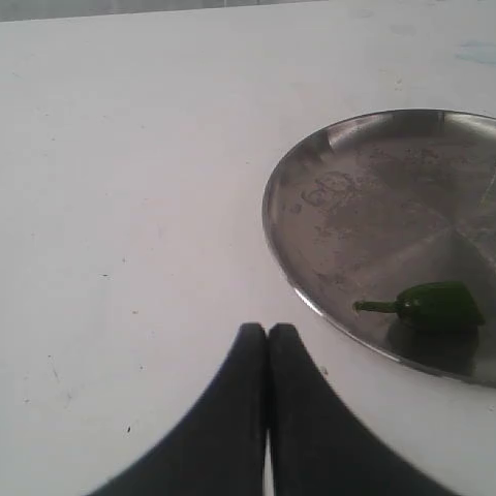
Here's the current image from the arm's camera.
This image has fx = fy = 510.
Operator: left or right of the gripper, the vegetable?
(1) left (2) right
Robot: (2) right
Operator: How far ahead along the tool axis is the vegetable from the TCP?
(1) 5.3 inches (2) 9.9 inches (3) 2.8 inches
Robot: (1) 5.3 inches
